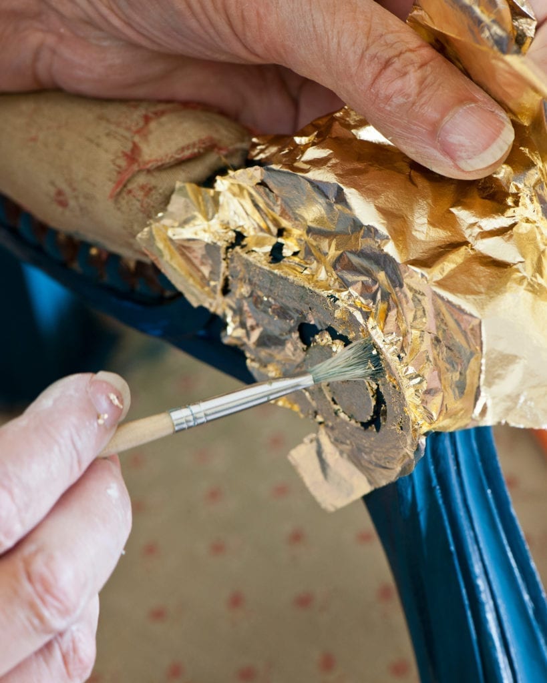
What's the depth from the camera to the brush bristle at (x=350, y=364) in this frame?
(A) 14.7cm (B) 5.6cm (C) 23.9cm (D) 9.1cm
C
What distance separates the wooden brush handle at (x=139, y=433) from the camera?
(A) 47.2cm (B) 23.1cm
B
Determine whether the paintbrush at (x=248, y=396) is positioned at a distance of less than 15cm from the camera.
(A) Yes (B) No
B
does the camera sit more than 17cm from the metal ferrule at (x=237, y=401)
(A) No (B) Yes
B
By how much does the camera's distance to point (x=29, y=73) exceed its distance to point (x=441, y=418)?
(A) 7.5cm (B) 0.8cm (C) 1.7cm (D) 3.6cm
A
